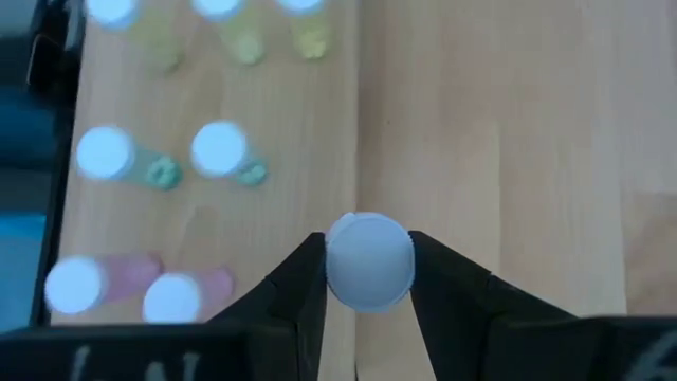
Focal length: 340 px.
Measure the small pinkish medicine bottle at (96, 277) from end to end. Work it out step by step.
True span: about 6.6 cm
Edge pixels: (45, 294), (158, 257)
Apparent span = sqrt((158 - 45)^2 + (294 - 257)^2) = 119 px
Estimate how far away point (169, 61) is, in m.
0.232
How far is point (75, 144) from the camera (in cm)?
23.7
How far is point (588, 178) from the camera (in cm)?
26.6
